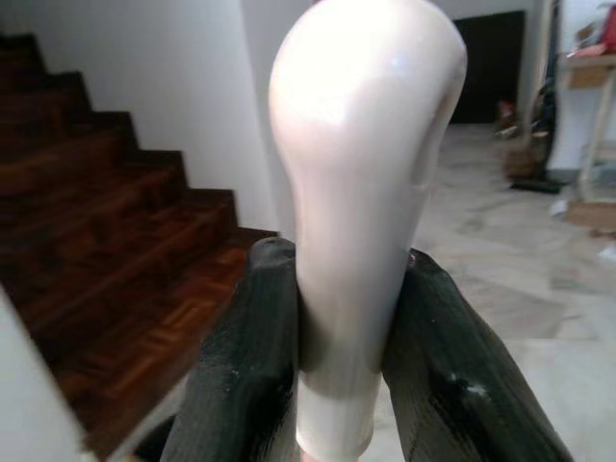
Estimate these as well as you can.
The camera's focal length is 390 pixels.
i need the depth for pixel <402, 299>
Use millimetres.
75 millimetres
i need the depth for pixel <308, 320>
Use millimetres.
75 millimetres
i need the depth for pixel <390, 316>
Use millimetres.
75 millimetres
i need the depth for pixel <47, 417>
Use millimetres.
792 millimetres
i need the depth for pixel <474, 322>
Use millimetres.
64 millimetres
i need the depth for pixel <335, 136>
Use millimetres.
57 millimetres
